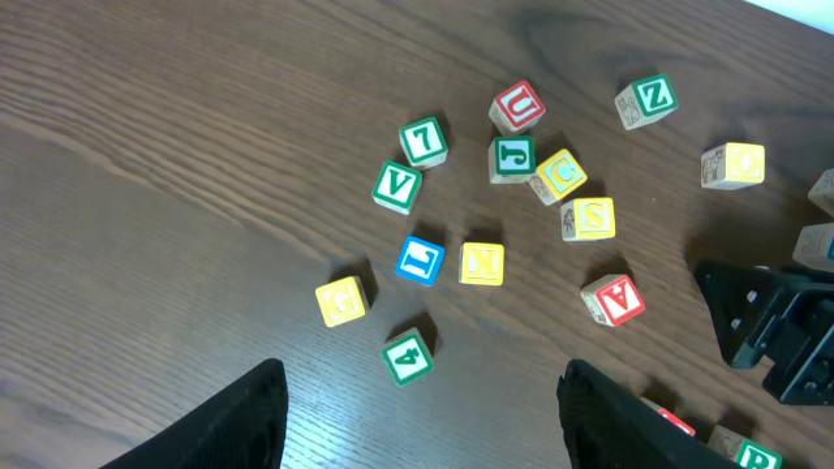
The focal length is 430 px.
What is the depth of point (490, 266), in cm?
31.3
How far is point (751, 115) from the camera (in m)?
0.355
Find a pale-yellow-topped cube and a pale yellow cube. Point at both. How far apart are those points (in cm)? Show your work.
Pale-yellow-topped cube: pixel (482, 254), depth ≈ 31.3 cm
Pale yellow cube: pixel (589, 226), depth ≈ 31.7 cm
Difference in the image plane ≈ 8.4 cm
Depth difference = 31.7 - 31.3 = 0.4 cm
Total distance = sqrt(difference in the image plane^2 + depth difference^2) = sqrt(8.4^2 + 0.4^2) = 8.4 cm
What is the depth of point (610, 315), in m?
0.310
